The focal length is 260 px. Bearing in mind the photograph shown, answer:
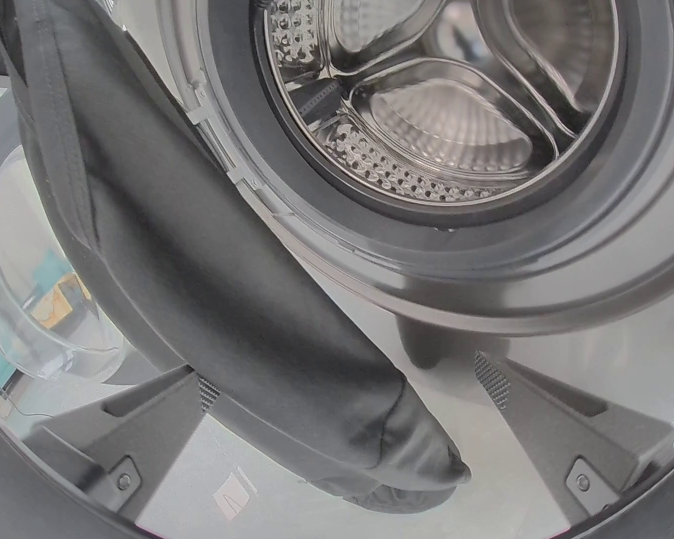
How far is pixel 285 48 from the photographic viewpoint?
0.319 m

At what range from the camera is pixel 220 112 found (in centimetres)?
21.9

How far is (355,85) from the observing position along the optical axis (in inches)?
15.71

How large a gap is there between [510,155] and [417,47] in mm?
229

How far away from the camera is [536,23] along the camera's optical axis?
0.179 metres

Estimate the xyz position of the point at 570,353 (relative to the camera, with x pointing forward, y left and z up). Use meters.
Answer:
(0.168, -0.192, -0.079)

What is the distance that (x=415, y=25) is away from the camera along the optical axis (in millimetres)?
259

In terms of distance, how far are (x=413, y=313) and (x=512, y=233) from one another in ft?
0.455

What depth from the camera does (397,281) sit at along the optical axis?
0.257 m

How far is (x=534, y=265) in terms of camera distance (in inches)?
5.64

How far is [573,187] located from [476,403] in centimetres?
35.8

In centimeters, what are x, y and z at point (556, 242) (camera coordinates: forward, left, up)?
(12.2, -12.7, 1.1)

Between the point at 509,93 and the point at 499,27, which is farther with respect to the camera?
the point at 509,93

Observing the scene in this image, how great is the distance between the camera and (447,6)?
214 millimetres

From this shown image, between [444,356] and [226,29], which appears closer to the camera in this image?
[226,29]

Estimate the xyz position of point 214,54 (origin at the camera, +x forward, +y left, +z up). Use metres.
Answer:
(0.164, 0.110, 0.180)

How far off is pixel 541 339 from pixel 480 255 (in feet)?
0.335

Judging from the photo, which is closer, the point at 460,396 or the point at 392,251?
the point at 392,251

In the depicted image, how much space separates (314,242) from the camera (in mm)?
298

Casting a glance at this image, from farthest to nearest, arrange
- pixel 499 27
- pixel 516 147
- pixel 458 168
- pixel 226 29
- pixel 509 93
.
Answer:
pixel 458 168 → pixel 516 147 → pixel 509 93 → pixel 499 27 → pixel 226 29

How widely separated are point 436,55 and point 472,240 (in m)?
0.299

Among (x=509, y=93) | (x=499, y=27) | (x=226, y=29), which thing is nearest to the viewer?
(x=226, y=29)

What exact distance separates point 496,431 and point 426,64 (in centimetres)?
55.6
